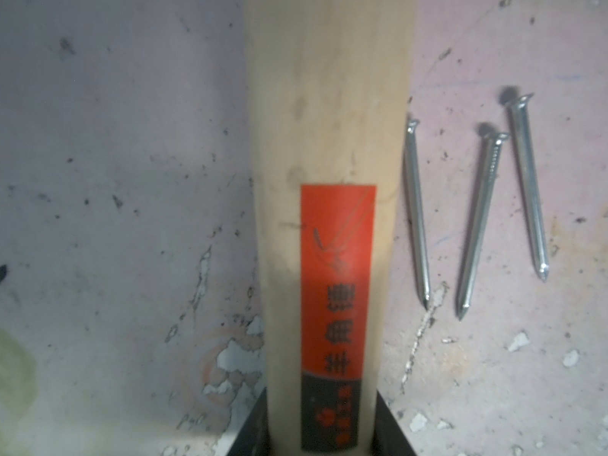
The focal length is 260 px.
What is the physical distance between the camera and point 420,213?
0.09 meters

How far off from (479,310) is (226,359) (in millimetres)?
94

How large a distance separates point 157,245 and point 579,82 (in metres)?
0.15

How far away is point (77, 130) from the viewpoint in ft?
0.28

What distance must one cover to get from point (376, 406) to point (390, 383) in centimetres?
1.9

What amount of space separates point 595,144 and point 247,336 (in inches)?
5.32

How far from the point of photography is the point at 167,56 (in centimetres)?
8.3

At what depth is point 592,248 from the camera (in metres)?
0.09

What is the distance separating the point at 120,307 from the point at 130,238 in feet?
0.08

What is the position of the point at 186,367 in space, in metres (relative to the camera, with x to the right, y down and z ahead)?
(-0.042, 0.047, 0.093)

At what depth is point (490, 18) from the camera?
3.14 inches

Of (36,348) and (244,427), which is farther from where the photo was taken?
(36,348)

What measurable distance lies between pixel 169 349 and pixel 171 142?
6.6cm

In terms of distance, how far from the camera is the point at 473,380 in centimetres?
9.1

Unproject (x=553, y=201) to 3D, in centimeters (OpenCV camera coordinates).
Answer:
(8.8, -0.9, 8.5)

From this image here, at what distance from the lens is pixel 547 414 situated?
0.304ft

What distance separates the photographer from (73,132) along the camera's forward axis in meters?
0.09

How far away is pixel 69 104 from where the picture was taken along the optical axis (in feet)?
0.28

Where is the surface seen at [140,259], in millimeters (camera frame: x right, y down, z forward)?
(-55, 10, 89)
